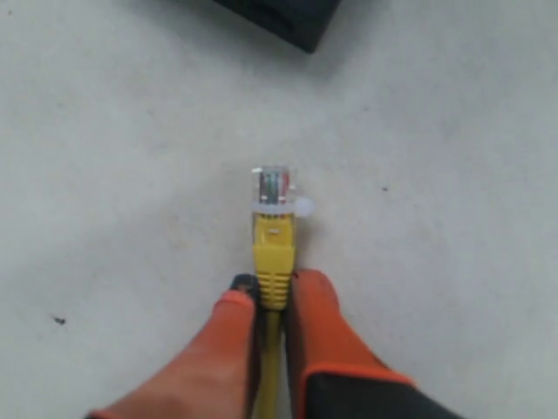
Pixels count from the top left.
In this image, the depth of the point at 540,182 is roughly 12.0 cm.
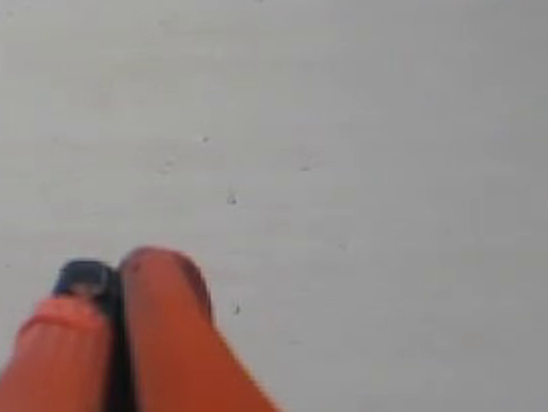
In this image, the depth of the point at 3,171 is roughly 43.5 cm.
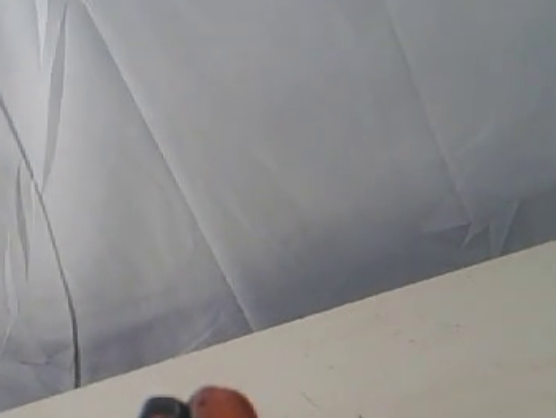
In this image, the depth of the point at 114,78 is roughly 74.6 cm.
